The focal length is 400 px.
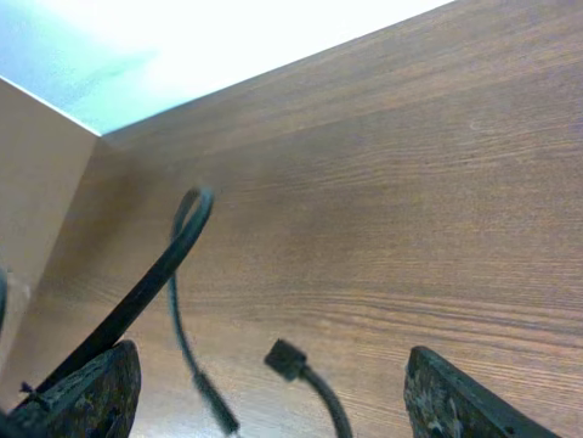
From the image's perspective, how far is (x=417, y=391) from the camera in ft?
0.293

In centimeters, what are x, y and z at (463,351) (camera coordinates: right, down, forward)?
(14.6, 11.3, 34.1)

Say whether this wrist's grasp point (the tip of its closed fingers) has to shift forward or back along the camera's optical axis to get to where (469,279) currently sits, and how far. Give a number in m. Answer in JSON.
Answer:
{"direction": "forward", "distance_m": 0.268}

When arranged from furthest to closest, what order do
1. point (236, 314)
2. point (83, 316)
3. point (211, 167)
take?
point (83, 316), point (211, 167), point (236, 314)

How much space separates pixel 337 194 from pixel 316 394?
8.98 inches

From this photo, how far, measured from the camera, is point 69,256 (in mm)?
836

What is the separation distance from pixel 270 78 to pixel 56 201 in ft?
1.990

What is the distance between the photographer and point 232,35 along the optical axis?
62.9 centimetres

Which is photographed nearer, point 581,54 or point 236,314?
point 581,54

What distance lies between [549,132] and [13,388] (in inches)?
37.89

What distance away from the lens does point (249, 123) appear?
653mm

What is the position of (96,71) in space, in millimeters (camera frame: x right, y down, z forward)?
(-388, -294, 766)

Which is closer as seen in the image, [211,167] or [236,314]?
[236,314]

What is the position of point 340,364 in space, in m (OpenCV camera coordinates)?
(0.049, 0.146, 0.398)

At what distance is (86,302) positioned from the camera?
2.362 ft

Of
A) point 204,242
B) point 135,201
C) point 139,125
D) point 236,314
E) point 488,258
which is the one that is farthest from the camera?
point 139,125

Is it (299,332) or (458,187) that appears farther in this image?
(299,332)

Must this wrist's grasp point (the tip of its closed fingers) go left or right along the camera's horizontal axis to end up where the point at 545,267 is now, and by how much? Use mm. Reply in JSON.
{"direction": "right", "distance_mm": 214}

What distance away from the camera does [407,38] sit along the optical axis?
0.527 m

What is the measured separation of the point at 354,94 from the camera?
0.541 meters

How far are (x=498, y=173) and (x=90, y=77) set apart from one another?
2.542 ft

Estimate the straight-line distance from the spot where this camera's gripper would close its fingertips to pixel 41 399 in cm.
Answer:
4.9

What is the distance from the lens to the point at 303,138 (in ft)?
1.847

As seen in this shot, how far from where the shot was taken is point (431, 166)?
1.411 feet

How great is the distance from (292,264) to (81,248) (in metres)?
0.559

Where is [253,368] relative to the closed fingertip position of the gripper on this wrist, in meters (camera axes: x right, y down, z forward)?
(-0.041, 0.138, 0.360)

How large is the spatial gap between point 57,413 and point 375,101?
1.673ft
